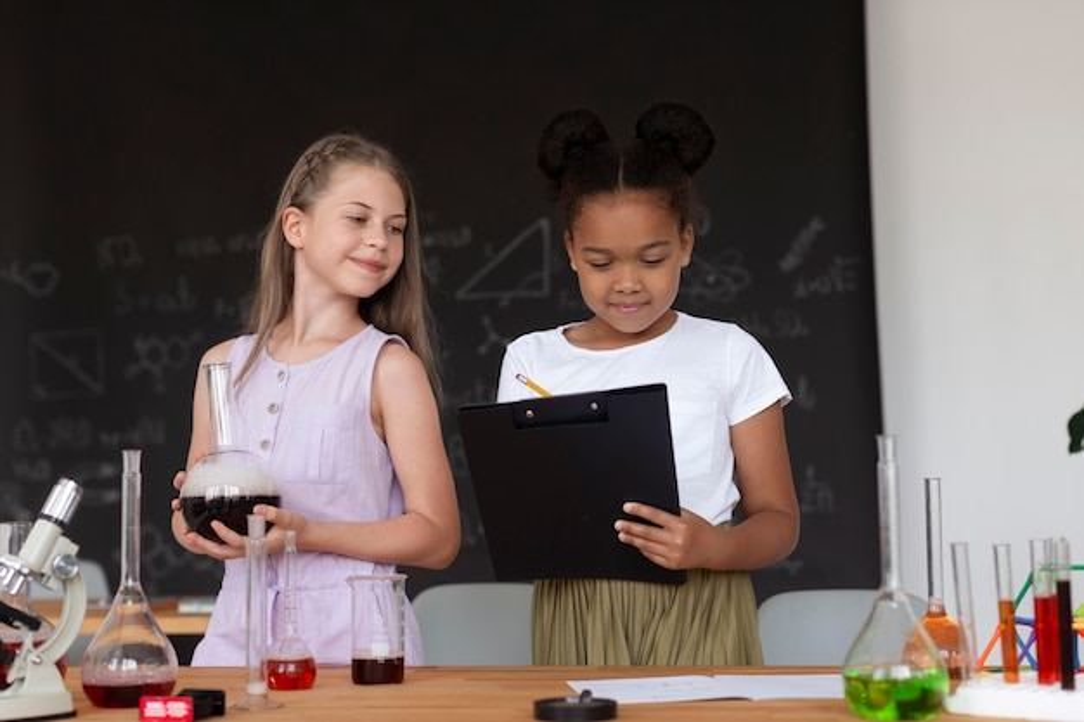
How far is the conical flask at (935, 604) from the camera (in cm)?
232.7
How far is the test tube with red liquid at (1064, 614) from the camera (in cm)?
214.3
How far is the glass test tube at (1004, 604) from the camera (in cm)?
220.2
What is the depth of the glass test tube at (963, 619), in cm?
222.5
